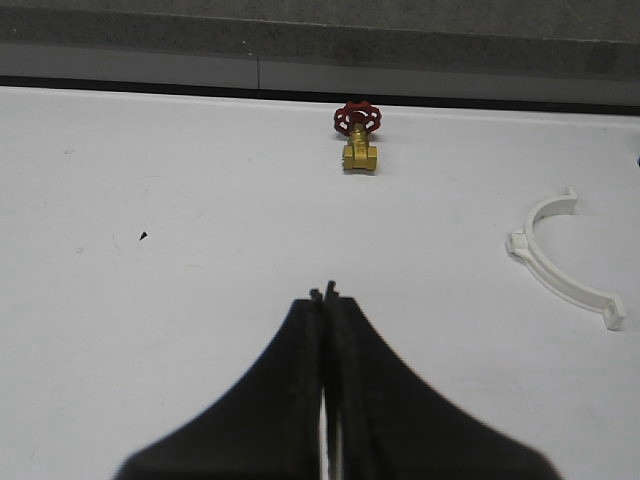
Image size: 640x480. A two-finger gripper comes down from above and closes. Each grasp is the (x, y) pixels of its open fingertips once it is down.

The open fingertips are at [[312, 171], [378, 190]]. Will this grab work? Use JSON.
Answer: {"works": false, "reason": "misses"}

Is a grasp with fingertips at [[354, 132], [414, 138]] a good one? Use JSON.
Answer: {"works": false, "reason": "finger_hits_object"}

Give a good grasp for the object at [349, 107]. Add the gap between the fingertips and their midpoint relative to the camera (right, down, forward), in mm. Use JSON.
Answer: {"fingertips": [[338, 140], [376, 145]], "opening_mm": 41, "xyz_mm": [39, -80, 526]}

